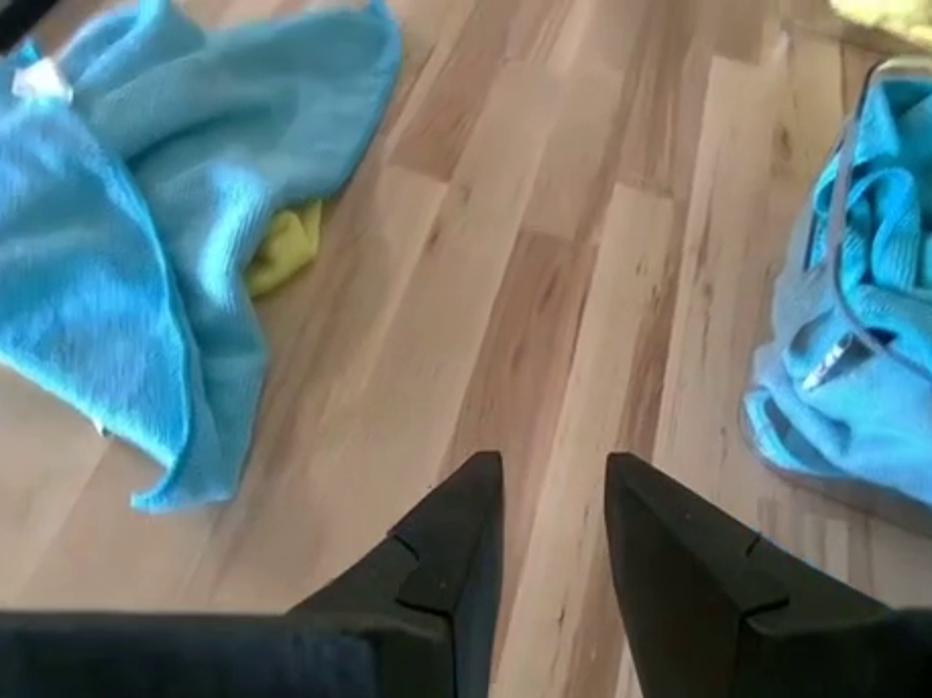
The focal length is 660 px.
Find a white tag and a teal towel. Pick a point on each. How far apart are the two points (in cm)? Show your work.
White tag: pixel (37, 80), depth ≈ 29.8 cm
Teal towel: pixel (64, 216), depth ≈ 27.8 cm
Gap in the image plane ≈ 7.2 cm
Depth gap = 29.8 - 27.8 = 2.0 cm
Distance = √(gap in the image plane² + depth gap²) = √(7.2² + 2.0²) = 7.5 cm
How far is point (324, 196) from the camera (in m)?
0.331
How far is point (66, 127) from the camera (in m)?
0.288
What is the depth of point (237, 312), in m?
0.281
